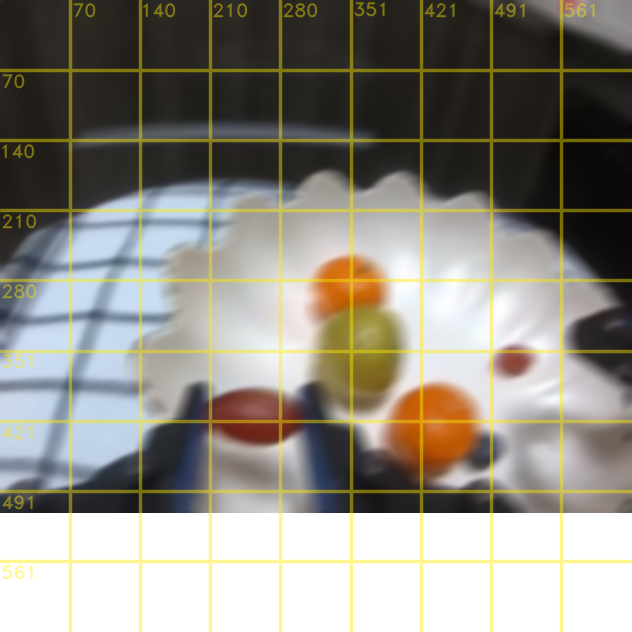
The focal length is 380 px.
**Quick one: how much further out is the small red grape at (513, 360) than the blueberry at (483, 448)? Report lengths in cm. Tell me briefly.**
5.1 centimetres behind.

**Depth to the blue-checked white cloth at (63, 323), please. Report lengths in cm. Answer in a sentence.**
It's roughly 20.0 centimetres from the lens.

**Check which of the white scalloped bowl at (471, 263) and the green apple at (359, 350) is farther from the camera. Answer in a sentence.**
The white scalloped bowl is the more distant one.

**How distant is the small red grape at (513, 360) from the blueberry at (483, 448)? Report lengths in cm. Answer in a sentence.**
I'd say 7.3 centimetres.

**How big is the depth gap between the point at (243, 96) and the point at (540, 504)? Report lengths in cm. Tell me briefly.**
by 47.5 centimetres

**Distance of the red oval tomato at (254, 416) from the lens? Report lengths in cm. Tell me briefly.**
Roughly 10.5 centimetres.

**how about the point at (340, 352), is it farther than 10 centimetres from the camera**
Yes.

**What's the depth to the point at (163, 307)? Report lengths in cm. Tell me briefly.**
Approximately 22.7 centimetres.

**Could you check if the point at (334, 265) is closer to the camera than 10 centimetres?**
No.

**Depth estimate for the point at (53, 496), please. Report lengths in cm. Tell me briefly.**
About 5.3 centimetres.

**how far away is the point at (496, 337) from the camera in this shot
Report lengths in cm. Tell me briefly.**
About 24.2 centimetres.

